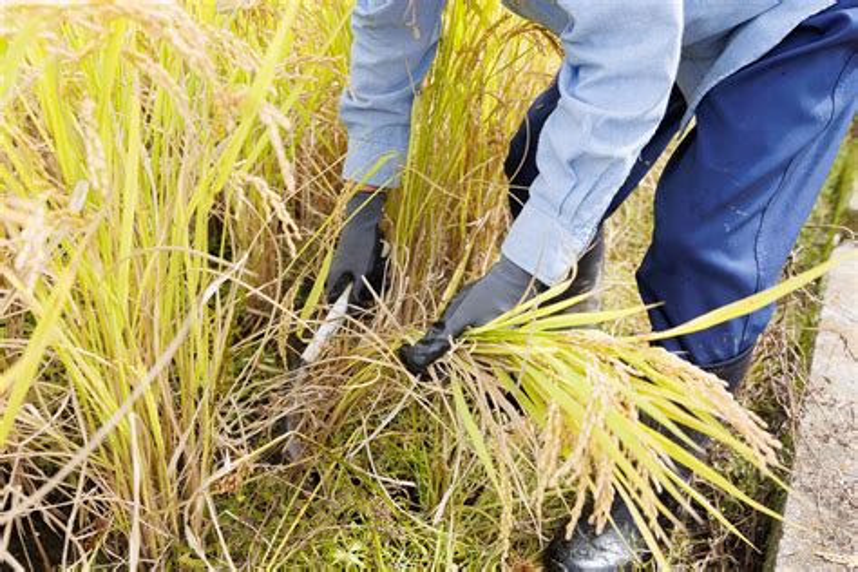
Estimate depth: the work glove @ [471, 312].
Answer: 168 cm
